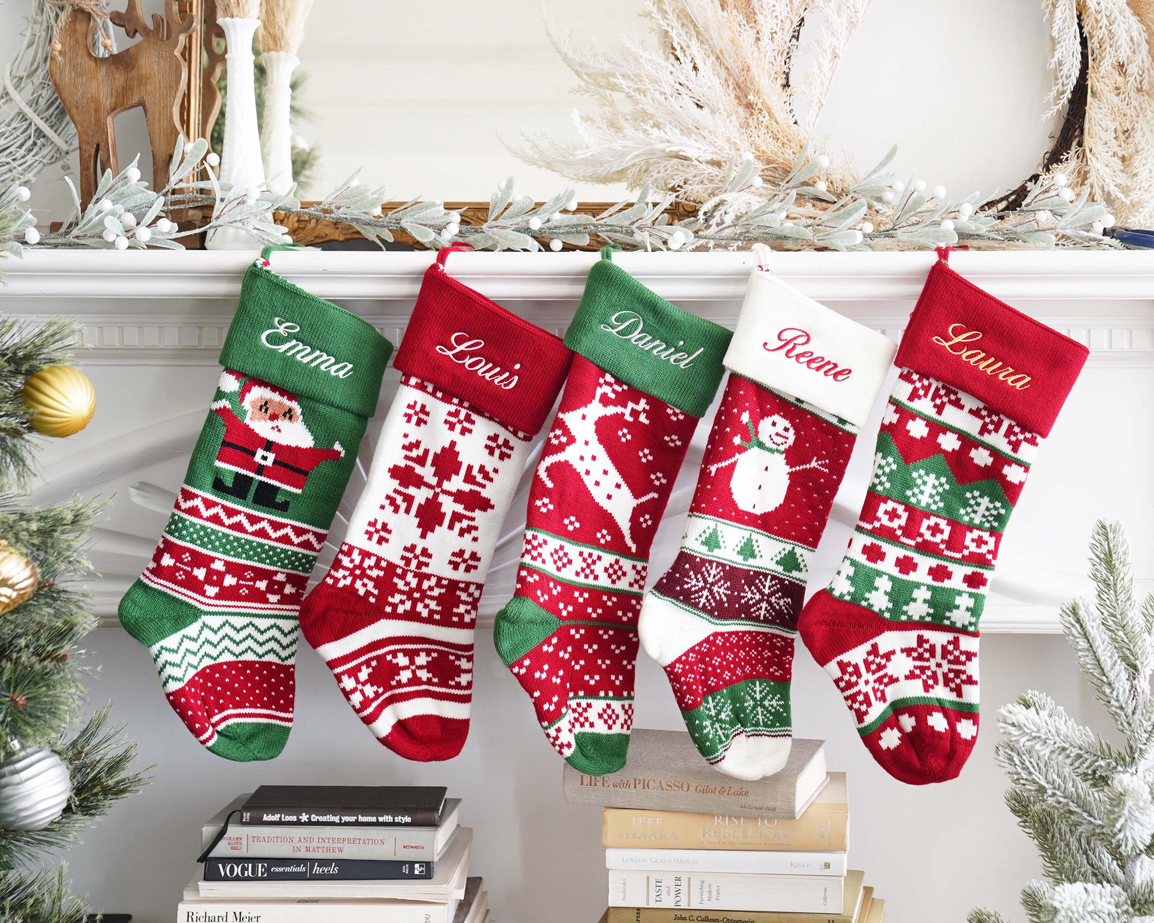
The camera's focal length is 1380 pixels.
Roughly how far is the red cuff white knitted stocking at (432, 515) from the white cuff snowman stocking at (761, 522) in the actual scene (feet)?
1.0 ft
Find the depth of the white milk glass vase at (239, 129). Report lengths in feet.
4.4 ft
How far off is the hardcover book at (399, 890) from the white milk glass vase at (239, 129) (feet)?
2.4 ft
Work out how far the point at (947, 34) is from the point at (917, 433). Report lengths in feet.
1.4 ft
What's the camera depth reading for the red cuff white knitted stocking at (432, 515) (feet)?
4.3 ft
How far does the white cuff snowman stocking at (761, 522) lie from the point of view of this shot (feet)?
4.3 ft
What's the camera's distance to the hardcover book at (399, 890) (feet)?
4.2 ft
